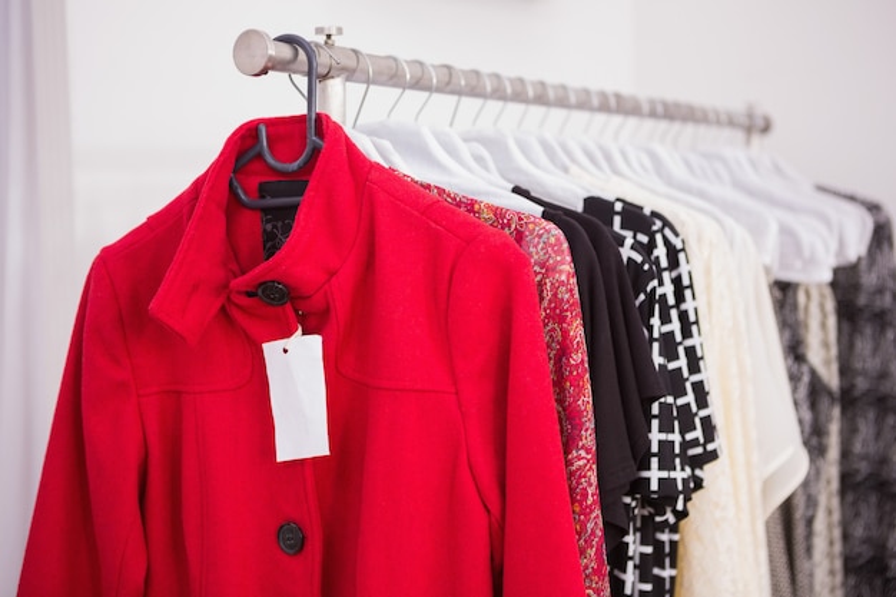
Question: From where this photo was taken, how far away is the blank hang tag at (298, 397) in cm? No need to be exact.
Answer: 110

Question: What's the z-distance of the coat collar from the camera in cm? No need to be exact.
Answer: 118

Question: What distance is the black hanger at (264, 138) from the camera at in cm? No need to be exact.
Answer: 115

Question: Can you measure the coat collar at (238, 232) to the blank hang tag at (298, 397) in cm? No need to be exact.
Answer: 17

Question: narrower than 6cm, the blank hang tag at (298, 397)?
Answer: Yes.

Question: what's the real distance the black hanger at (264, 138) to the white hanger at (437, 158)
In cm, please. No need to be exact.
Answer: 19

